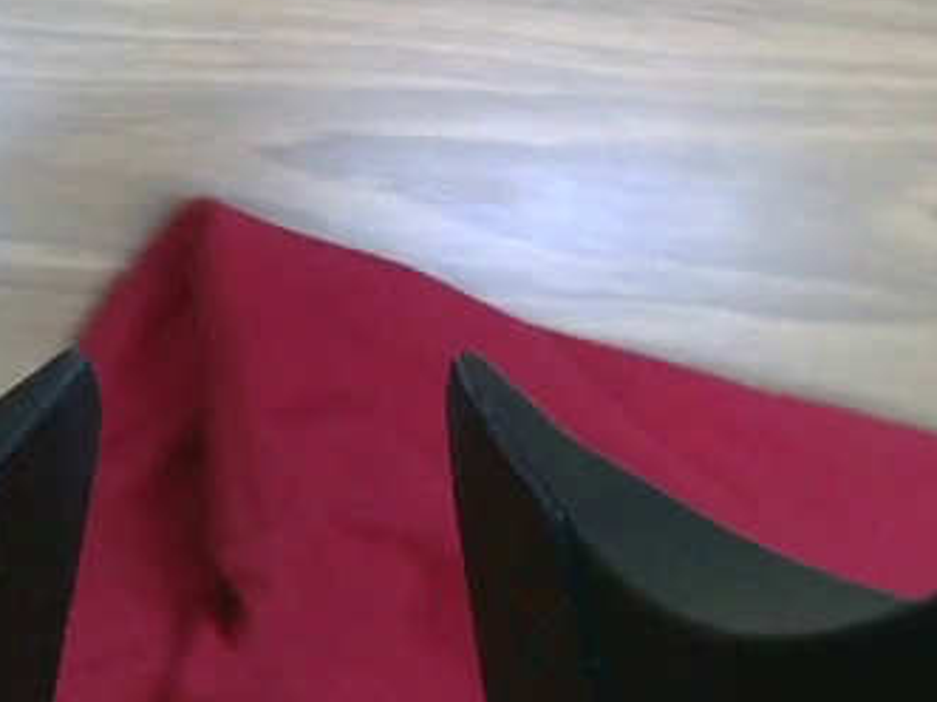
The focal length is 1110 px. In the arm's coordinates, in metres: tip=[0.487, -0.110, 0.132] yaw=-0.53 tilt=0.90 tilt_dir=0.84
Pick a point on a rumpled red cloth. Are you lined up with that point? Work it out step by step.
Rumpled red cloth: at (335, 624)
Spot straight below the gripper: (173, 325)
Error right in the image ~ 0.036 m
Error up in the image ~ -0.069 m
Image right, in the arm's axes = (cos(yaw), sin(yaw)) = (cos(-0.53), sin(-0.53)) = (0.863, -0.506)
Image up, in the arm's axes = (-sin(yaw), cos(yaw)) = (0.506, 0.863)
Move = error right * image right + error up * image up = 0.036 * (0.863, -0.506) + (-0.069) * (0.506, 0.863) = (-0.004, -0.078) m
Target = tip + move = (0.487, -0.110) + (-0.004, -0.078) = (0.483, -0.188) m
Distance to move = sqrt((-0.004)**2 + (-0.078)**2) = 0.078 m
Lined up (within 0.02 m)? 0.078 >= 0.02, so no
